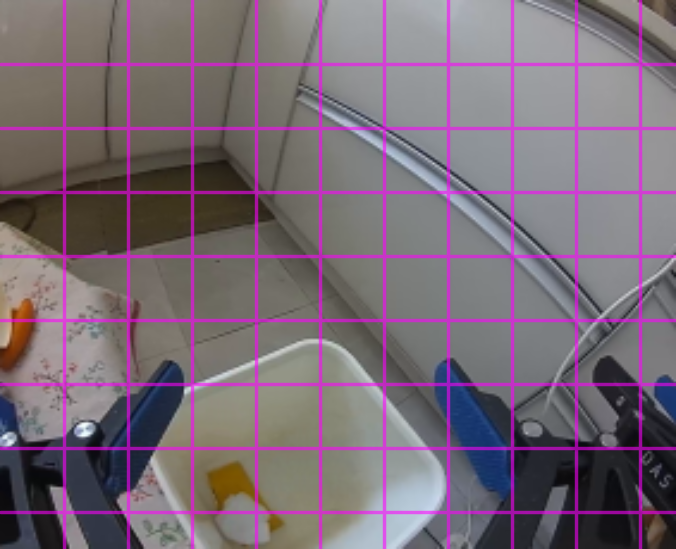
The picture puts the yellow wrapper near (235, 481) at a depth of 36.2 centimetres.
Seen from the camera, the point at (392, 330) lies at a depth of 59.6 centimetres.
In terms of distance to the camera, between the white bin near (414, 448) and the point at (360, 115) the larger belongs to the point at (360, 115).
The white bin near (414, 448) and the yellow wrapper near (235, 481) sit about 26.7 centimetres from each other.
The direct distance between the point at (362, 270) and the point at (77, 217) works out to 79.7 centimetres.
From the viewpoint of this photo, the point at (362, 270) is 62.2 centimetres away.
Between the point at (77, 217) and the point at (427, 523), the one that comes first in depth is the point at (427, 523).
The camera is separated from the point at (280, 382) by 32.4 centimetres.
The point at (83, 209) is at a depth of 68.6 centimetres.
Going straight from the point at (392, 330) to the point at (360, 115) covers 40.5 centimetres.
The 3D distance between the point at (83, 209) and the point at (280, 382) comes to 82.8 centimetres.
